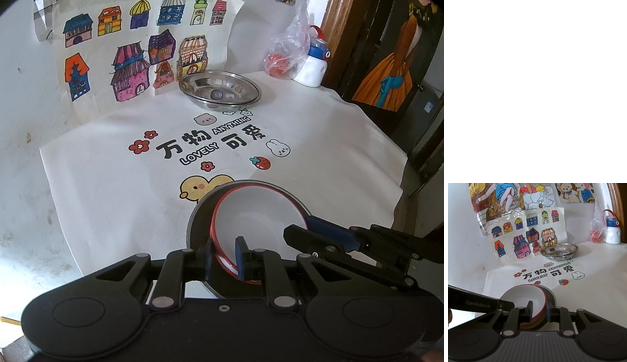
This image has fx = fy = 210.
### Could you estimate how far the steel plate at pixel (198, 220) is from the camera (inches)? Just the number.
6.7

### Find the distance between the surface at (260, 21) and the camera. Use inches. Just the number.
16.0

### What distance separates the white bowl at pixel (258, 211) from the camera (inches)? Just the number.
7.3

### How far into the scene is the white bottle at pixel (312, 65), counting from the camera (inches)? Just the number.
18.8

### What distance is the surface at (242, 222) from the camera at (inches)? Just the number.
6.9

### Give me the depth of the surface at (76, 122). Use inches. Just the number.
11.3

